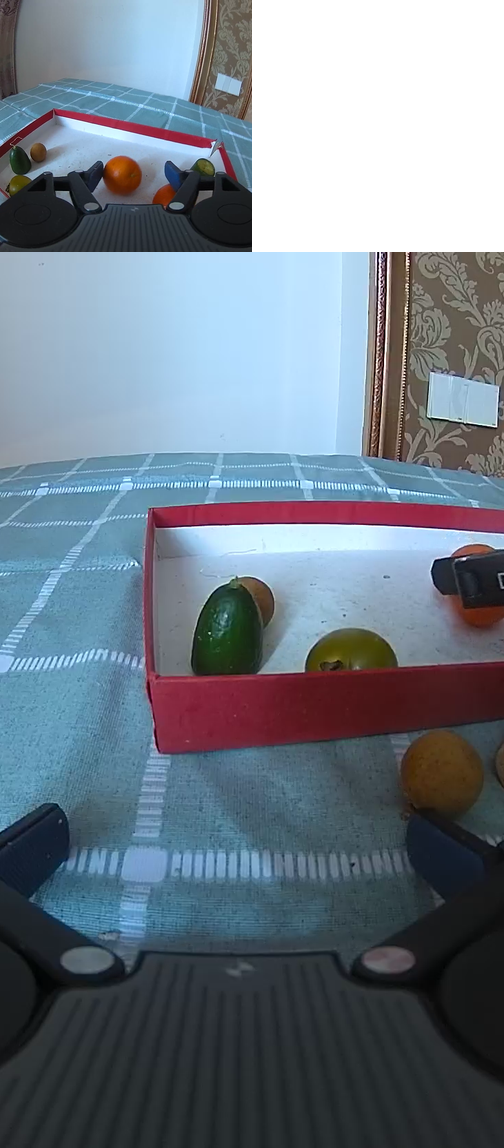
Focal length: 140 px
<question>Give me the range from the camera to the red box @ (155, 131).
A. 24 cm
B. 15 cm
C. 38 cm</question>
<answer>A</answer>
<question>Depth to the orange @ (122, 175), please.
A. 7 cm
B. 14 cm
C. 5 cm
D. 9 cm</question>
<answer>B</answer>
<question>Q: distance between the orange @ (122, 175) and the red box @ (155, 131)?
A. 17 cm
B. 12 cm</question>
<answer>B</answer>
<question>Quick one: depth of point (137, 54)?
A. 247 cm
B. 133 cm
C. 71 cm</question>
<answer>C</answer>
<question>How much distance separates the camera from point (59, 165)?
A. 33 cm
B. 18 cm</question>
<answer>B</answer>
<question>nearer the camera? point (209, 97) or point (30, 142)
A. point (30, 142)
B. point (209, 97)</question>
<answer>A</answer>
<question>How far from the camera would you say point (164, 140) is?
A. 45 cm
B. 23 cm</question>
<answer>B</answer>
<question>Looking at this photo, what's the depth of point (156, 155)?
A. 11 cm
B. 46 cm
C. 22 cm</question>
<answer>C</answer>
